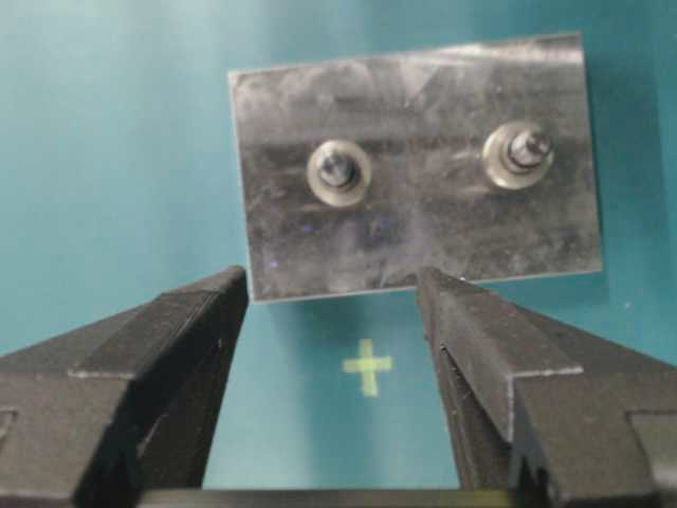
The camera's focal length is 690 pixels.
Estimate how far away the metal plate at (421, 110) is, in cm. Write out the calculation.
Actual span: about 14.8 cm
Opposite edges: (243, 184), (592, 151)
Apparent span = sqrt((592 - 243)^2 + (184 - 151)^2) = 351 px
Distance = focal length * actual span / apparent span = 690 * 14.8 / 351 = 29.1 cm
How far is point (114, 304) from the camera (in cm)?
32.6
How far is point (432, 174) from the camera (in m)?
0.292
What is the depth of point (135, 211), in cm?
32.4
